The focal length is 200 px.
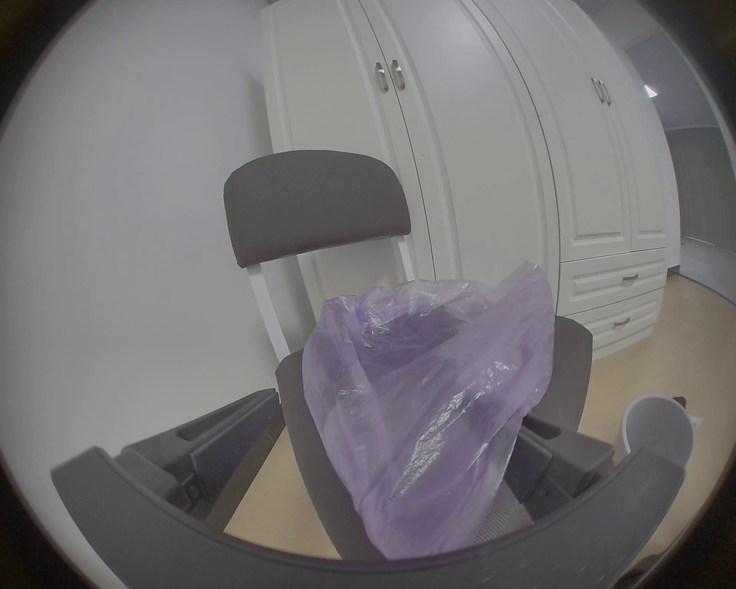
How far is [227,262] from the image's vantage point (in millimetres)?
554

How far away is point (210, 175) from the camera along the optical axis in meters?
0.481

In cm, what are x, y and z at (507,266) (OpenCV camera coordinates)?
(39.4, -8.2, 48.6)

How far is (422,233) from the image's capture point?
0.506 m

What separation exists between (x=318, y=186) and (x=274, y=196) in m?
0.086

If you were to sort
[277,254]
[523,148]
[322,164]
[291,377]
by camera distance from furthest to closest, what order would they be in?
[523,148] → [322,164] → [277,254] → [291,377]

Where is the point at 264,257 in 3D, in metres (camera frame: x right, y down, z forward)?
(-0.170, -0.063, 0.303)

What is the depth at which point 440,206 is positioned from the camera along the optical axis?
0.475 m

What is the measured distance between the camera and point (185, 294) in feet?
1.329

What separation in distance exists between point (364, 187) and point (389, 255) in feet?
0.648

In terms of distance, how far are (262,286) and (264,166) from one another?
0.705 feet

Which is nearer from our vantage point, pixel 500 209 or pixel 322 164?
pixel 322 164

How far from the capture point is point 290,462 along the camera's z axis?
0.500m

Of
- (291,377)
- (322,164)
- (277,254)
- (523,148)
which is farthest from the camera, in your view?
(523,148)

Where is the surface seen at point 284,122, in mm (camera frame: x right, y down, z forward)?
(-255, -528, 461)

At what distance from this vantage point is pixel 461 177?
1.439 feet

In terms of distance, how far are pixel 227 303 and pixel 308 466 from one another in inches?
22.69

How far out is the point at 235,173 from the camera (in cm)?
26.8

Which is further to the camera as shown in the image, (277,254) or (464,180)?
(464,180)

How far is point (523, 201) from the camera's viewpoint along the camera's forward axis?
1.382 ft

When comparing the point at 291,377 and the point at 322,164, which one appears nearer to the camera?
the point at 291,377

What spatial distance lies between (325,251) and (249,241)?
0.300 metres

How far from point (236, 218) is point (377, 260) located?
36.3 cm
